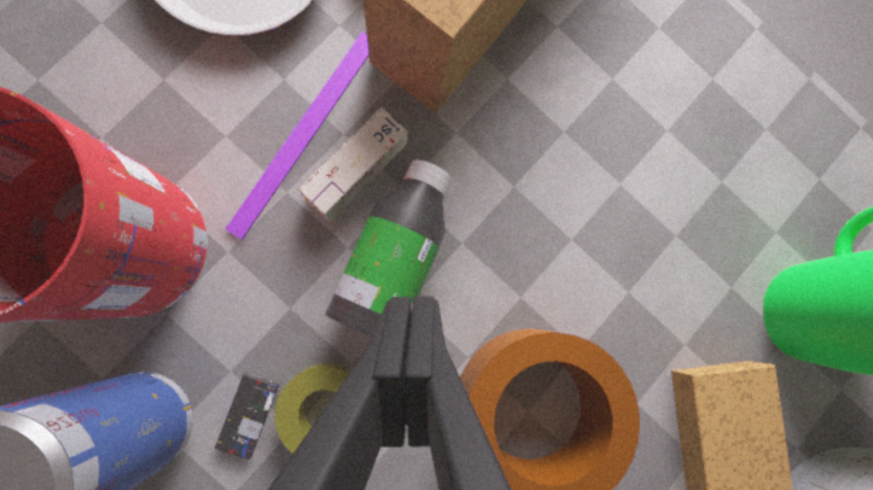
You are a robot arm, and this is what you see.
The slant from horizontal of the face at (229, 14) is 0°.
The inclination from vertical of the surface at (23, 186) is 0°.
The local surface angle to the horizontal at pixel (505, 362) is 0°.
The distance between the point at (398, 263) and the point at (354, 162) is 3 inches.
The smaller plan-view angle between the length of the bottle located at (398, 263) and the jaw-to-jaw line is 66°.
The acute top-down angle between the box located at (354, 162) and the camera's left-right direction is 47°.
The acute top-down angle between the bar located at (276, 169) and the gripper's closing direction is 57°.
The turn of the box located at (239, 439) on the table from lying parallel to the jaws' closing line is 70°.
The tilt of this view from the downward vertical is 10°.
